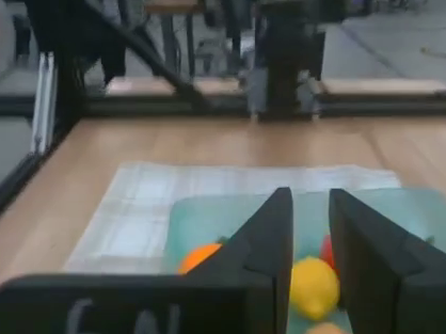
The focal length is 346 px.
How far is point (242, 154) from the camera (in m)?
0.497
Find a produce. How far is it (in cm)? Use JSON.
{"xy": [314, 283], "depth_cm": 27.5}
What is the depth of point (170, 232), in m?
0.287
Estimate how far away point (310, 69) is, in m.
0.581
